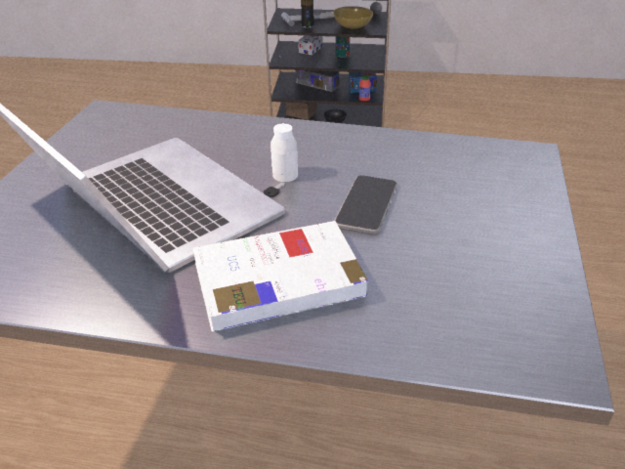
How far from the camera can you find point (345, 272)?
0.831 metres

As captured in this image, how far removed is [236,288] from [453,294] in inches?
11.53

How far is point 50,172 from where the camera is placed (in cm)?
109.9

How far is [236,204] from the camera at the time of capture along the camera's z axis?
3.249ft

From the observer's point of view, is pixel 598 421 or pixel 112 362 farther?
pixel 112 362

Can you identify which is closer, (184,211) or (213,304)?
(213,304)

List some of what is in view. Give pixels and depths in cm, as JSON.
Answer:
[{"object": "bottle", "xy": [284, 153], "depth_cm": 103.1}, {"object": "phone", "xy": [366, 204], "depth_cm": 99.1}, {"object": "laptop", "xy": [160, 195], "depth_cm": 101.2}, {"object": "book", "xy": [277, 275], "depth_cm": 82.9}]

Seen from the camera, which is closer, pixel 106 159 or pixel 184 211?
pixel 184 211

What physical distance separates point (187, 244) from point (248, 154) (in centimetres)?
28.9

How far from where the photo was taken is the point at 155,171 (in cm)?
107.5

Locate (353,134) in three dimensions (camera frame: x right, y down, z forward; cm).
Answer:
(8.0, -19.6, 120.0)

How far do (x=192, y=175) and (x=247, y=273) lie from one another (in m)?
0.299

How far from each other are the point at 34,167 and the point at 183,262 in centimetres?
41.2

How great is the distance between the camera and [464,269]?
0.872 meters

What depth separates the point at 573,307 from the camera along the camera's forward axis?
2.640 feet

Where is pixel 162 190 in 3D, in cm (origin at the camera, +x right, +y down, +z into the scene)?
(-24.6, -7.3, 102.6)

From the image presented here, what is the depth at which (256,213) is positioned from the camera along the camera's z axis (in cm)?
97.0

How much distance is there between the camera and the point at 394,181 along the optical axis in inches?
41.19
